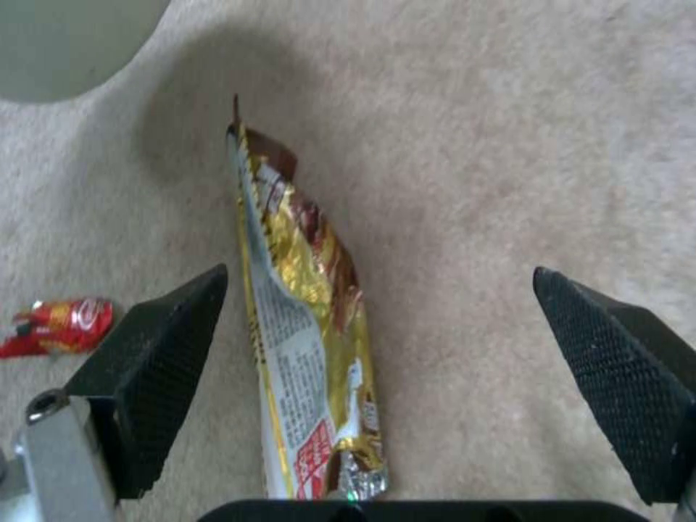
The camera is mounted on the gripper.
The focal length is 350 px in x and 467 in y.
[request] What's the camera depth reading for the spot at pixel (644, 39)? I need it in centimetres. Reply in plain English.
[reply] It's roughly 23.4 centimeters from the lens.
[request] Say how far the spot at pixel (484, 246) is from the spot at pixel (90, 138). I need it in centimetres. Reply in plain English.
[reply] Straight line: 29.1 centimeters.
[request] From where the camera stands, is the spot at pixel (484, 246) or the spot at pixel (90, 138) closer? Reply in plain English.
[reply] The closer one is the spot at pixel (484, 246).
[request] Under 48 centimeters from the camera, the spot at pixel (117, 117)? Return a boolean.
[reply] true
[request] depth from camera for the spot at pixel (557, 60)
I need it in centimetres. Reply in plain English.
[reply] 23.9 centimeters.
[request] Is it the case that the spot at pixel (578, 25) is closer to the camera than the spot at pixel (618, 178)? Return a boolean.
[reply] false
